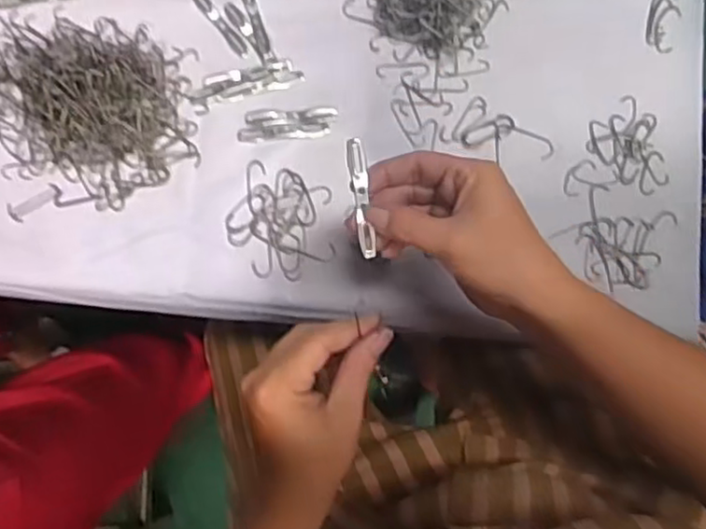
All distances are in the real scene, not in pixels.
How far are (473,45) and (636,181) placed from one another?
0.162m

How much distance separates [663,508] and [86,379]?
0.556 m

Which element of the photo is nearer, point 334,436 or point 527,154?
point 334,436

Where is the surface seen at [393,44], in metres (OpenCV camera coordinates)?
(0.032, -0.173, 0.513)

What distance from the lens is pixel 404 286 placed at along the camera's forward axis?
19.41 inches

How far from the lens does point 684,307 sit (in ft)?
1.573

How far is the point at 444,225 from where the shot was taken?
1.180ft

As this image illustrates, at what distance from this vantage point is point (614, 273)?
1.581ft

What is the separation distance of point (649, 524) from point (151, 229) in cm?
38.0

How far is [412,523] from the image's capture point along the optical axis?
445 millimetres

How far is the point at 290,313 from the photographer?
0.499 m

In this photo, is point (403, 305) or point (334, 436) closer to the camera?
point (334, 436)

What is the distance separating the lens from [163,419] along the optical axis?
2.680 feet

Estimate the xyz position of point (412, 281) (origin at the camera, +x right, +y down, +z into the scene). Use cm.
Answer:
(4.4, 1.2, 49.2)

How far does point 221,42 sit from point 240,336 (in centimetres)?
28.8

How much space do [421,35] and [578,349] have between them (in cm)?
27.0

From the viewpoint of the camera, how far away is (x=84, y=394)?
0.702 meters

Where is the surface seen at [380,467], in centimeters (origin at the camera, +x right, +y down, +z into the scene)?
(2.3, 16.6, 54.9)

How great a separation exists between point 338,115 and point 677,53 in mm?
266

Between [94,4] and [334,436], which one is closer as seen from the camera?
[334,436]

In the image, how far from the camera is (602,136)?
495 millimetres
